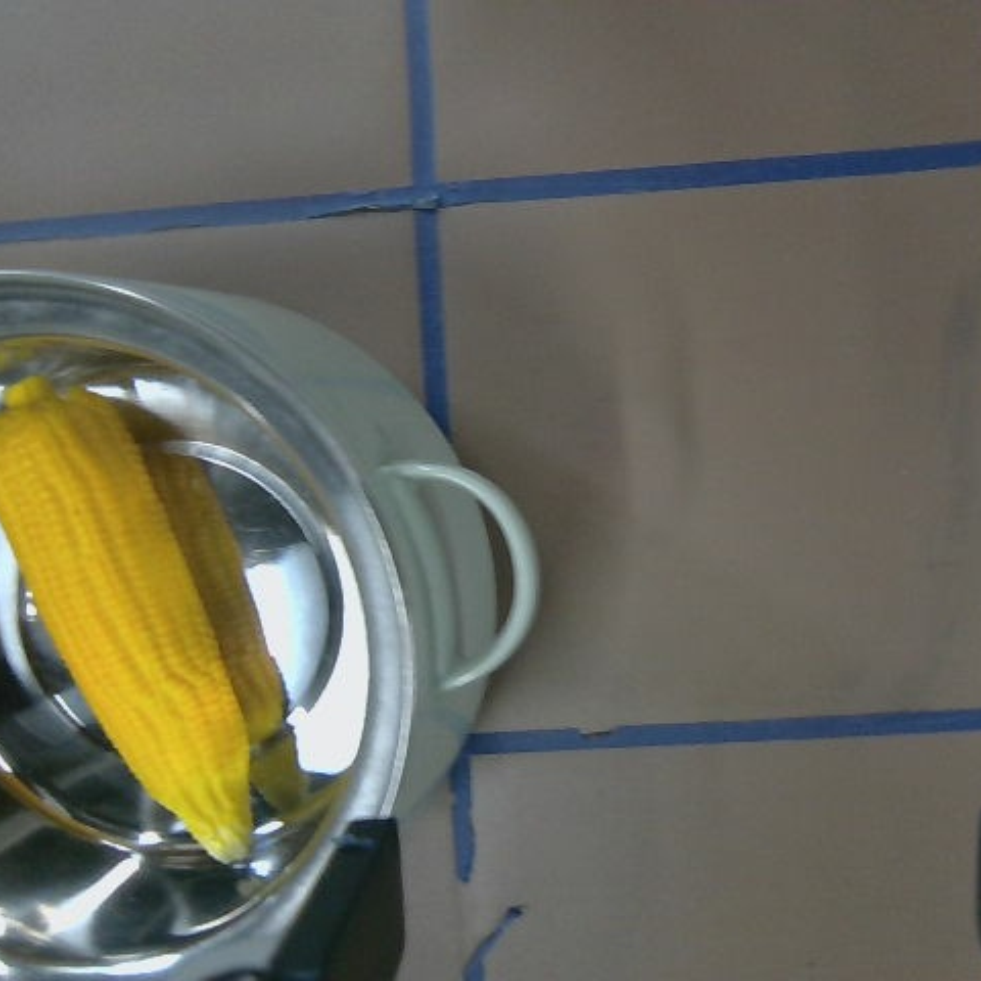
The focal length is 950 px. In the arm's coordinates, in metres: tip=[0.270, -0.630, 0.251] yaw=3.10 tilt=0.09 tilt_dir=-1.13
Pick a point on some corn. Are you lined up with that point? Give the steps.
Corn: pixel (66, 481)
Where the gripper would land: (671, 614)
Gap right in the image: about -0.203 m
Gap up in the image: about 0.062 m
Image right, in the arm's axes = (cos(yaw), sin(yaw)) = (cos(3.10), sin(3.10)) = (-0.999, 0.042)
Image up, in the arm's axes = (-sin(yaw), cos(yaw)) = (-0.042, -0.999)
Move = gap right * image right + gap up * image up = -0.203 * (-0.999, 0.042) + 0.062 * (-0.042, -0.999) = (0.200, -0.070) m
New position = tip + move = (0.270, -0.630) + (0.200, -0.070) = (0.470, -0.700) m
Length of the move = sqrt(0.200^2 + (-0.070)^2) = 0.212 m
Lined up (within 0.02 m)? 0.212 >= 0.02, so no
